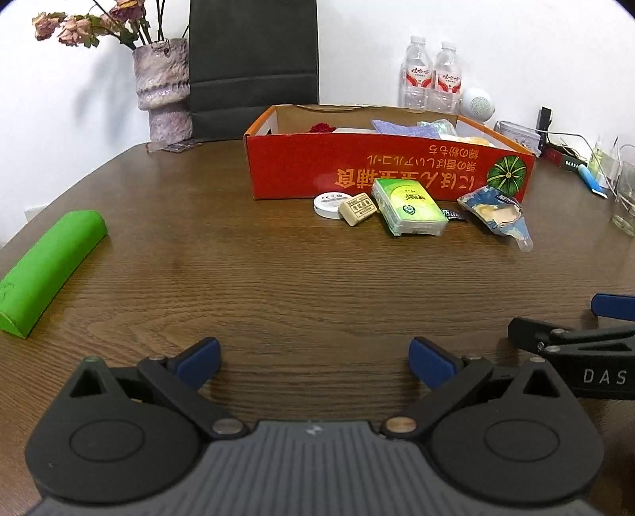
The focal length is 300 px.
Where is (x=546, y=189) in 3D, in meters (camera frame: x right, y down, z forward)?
(0.388, -0.132, 0.376)

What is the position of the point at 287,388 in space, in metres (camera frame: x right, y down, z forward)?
(-0.014, 0.061, 0.139)

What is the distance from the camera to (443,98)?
1.674ft

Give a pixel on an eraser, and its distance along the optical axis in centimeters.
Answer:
[357, 208], 25.5 centimeters

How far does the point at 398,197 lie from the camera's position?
0.804ft

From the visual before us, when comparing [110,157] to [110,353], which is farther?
[110,157]

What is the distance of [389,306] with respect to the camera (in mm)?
184

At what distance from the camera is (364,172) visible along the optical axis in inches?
11.10

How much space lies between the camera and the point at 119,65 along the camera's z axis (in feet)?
1.664

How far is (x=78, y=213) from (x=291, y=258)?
0.247 meters

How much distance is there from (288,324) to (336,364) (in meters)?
0.039

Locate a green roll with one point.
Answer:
[48, 266]

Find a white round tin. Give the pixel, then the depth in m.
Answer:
[328, 205], 0.271 m

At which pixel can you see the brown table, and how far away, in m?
[278, 278], 0.205 m

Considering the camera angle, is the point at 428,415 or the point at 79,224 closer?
the point at 428,415

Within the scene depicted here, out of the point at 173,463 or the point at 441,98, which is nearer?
the point at 173,463

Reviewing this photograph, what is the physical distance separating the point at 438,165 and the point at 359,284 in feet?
0.553

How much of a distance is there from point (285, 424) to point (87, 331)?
0.184 meters

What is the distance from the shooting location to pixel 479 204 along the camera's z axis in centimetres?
26.5

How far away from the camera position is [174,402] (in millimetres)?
66

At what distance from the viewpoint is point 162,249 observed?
0.237 meters
